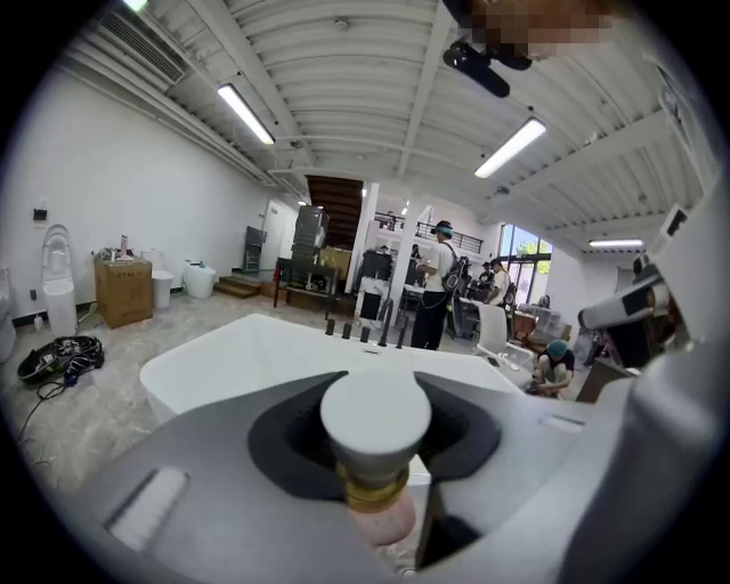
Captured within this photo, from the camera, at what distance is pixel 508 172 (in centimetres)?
182.4

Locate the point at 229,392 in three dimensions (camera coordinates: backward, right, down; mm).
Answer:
(-567, -614, 451)

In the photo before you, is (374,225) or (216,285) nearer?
(216,285)

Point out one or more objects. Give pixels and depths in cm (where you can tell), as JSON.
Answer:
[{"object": "white cap", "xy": [373, 419]}, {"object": "tub", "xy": [261, 358], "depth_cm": 84.5}]

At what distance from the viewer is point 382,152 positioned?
2.292 m

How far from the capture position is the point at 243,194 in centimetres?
292.6

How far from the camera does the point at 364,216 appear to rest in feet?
10.435

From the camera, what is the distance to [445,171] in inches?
94.58

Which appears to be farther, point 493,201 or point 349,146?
point 493,201

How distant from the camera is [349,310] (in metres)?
3.070

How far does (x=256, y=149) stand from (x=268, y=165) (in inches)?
22.38

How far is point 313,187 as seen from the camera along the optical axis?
3382 millimetres

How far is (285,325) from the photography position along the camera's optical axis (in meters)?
0.895

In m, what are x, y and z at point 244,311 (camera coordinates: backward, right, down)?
(-2.140, -1.783, 0.304)

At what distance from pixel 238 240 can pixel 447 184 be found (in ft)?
14.632

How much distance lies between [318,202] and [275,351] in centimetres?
383.0

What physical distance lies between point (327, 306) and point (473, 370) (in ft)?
7.069

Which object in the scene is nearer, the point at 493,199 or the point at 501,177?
the point at 501,177
